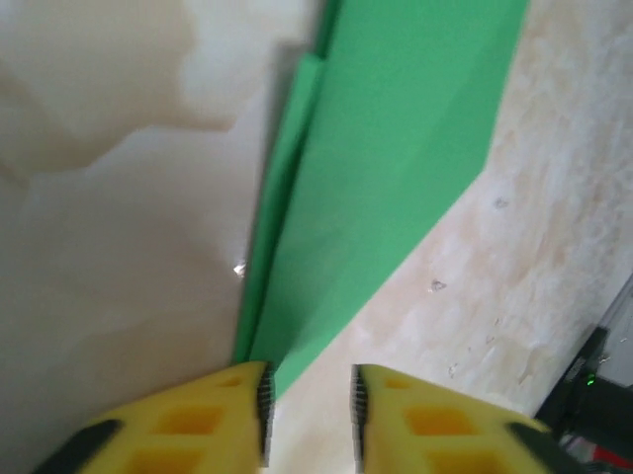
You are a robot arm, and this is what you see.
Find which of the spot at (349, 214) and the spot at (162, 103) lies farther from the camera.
spot at (349, 214)
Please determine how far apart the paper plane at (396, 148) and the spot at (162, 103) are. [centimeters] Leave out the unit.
6.3
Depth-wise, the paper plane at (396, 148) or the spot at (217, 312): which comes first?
spot at (217, 312)
